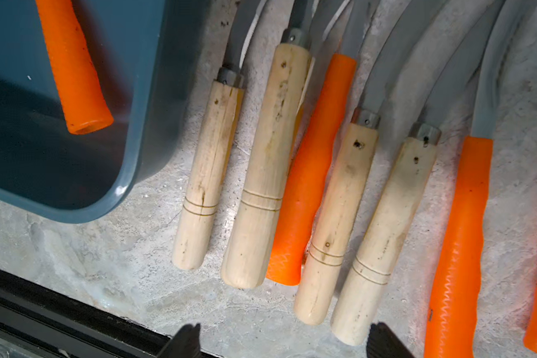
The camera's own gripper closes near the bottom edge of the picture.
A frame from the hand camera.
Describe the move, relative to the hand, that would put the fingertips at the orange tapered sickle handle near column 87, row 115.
The move is 12.9 cm to the left, 4.1 cm up and 12.1 cm forward.

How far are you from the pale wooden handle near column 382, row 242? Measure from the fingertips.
Approximately 9.6 cm.

